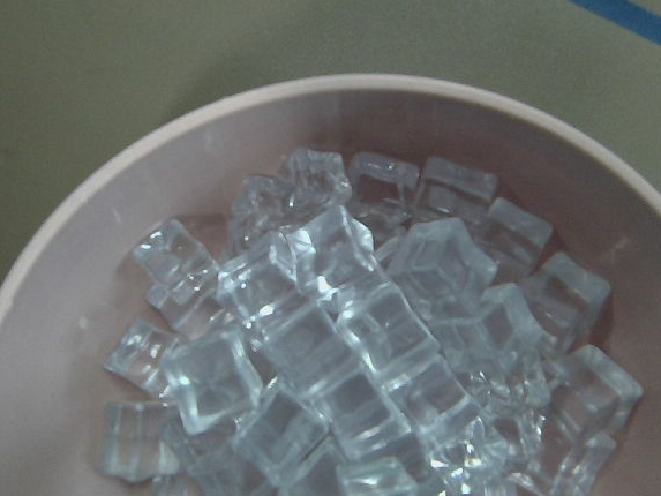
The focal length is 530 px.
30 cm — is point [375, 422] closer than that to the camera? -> Yes
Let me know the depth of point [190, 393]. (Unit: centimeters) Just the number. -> 16
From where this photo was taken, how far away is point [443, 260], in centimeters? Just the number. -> 16
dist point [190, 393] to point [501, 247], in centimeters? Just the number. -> 11
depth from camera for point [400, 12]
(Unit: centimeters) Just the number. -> 21
